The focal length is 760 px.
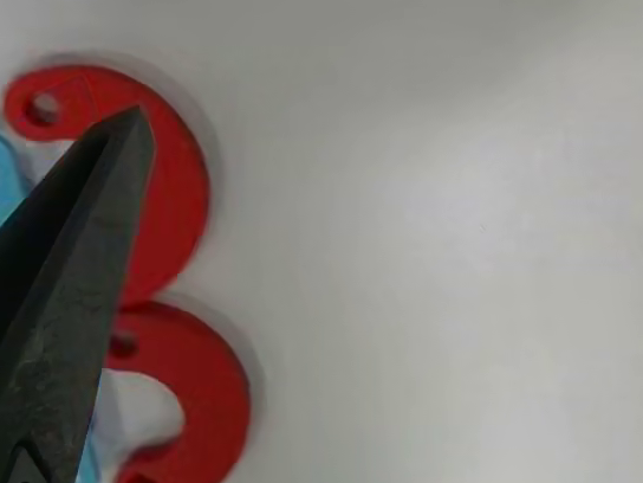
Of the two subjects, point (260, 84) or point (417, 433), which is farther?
point (417, 433)

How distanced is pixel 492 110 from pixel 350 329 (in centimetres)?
8.0

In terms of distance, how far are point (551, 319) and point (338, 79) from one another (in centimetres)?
9.9

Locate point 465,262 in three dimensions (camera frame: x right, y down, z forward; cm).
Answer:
(4.4, 0.6, 22.8)

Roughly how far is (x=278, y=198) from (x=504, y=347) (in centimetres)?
8.4

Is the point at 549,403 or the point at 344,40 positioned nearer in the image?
the point at 344,40

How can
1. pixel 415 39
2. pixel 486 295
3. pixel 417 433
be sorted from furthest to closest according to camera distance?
1. pixel 417 433
2. pixel 486 295
3. pixel 415 39

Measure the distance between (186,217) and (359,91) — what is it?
60 millimetres

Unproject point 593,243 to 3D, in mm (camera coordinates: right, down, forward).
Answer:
(82, 1, 223)

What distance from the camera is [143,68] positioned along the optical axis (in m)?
0.21

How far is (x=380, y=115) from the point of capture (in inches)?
8.36

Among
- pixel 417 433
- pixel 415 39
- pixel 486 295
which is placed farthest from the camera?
pixel 417 433

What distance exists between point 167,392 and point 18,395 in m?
0.17

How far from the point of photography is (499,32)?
0.661 feet

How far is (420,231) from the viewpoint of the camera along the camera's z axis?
225 mm

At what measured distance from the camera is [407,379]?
0.802ft

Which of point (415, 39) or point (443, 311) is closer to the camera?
point (415, 39)

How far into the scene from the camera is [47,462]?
0.09 metres

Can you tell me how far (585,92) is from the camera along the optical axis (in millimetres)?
206

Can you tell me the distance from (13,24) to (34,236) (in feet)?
0.45

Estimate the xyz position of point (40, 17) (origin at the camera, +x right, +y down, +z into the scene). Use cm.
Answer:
(-7.5, -6.1, 20.8)

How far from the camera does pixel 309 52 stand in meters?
0.21

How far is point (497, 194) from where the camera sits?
0.720ft
